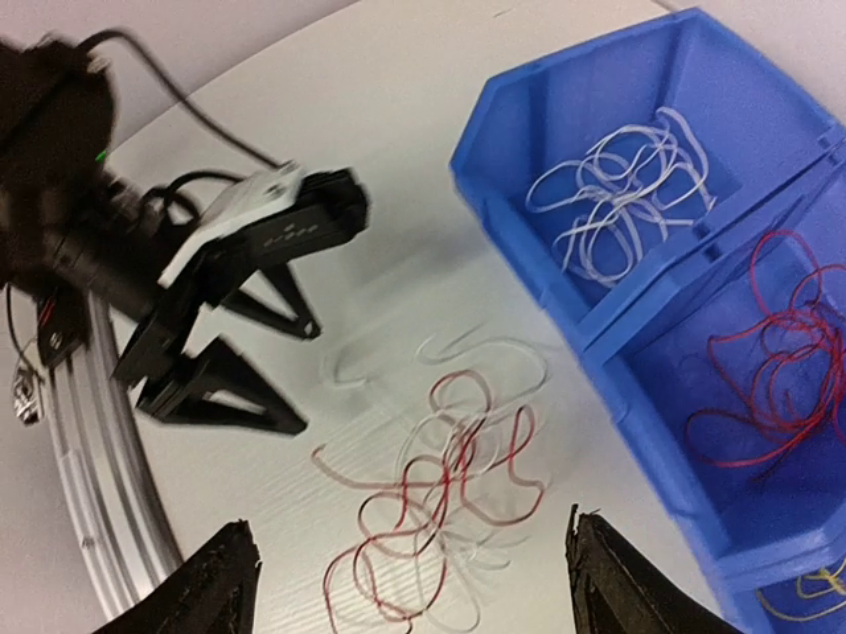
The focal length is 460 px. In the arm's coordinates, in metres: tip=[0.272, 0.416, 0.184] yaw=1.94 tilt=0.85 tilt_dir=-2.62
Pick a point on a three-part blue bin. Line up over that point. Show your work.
Three-part blue bin: pixel (759, 535)
Going straight down, the gripper lands at: (462, 509)
Offset right in the image ≈ 0.159 m
Offset up in the image ≈ -0.030 m
Image right, in the arm's axes = (cos(yaw), sin(yaw)) = (cos(1.94), sin(1.94)) = (-0.361, 0.933)
Image up, in the arm's axes = (-sin(yaw), cos(yaw)) = (-0.933, -0.361)
Move = offset right * image right + offset up * image up = 0.159 * (-0.361, 0.933) + (-0.030) * (-0.933, -0.361) = (-0.029, 0.159) m
New position = tip + move = (0.272, 0.416) + (-0.029, 0.159) = (0.243, 0.575) m
Length of the move = sqrt((-0.029)^2 + 0.159^2) = 0.162 m
Lined up to begin with (within 0.02 m)? 0.162 >= 0.02, so no
